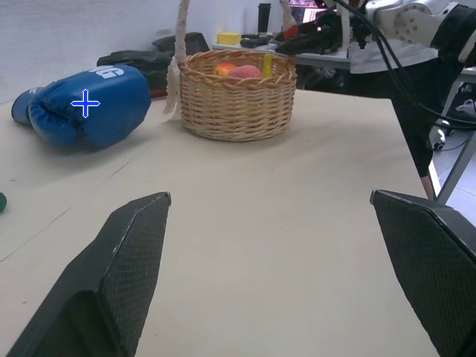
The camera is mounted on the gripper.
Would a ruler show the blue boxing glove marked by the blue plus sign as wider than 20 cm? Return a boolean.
false
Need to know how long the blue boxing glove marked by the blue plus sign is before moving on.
16.1 cm.
